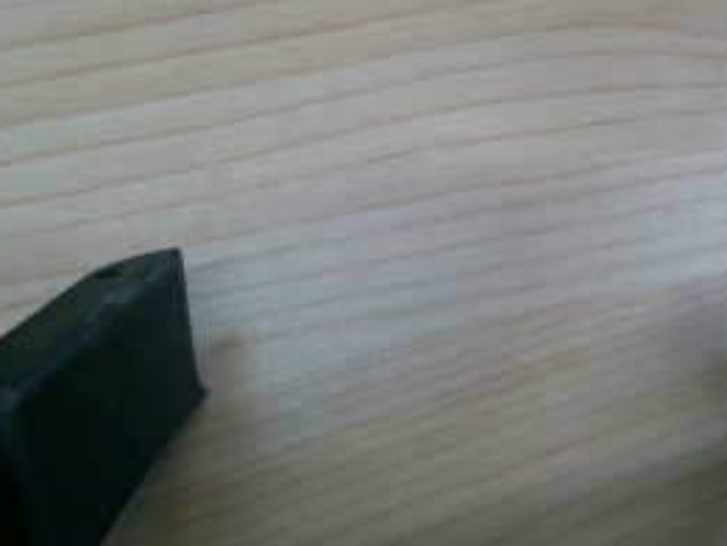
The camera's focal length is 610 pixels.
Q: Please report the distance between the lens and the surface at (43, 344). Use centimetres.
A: 6.5 cm
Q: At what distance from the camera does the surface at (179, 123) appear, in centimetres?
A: 12.3 cm
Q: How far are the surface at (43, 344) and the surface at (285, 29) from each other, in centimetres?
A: 9.1 cm
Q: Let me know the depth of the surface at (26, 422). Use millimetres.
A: 60 mm
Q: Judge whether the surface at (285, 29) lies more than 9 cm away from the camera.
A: Yep
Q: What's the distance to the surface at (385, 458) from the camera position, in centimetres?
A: 9.5 cm
